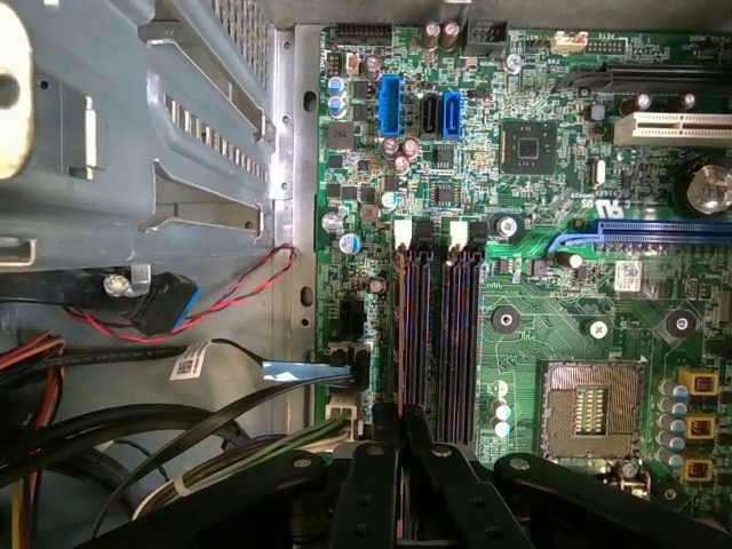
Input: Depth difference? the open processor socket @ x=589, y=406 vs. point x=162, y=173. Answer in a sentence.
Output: From the camera, the open processor socket @ x=589, y=406 is more distant than point x=162, y=173 by 10.1 cm.
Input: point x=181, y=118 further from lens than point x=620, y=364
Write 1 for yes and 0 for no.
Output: 0
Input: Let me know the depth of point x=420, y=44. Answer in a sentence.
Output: Point x=420, y=44 appears at a camera distance of 18.1 cm.
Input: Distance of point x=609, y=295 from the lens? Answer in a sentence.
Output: The depth of point x=609, y=295 is 18.8 cm.
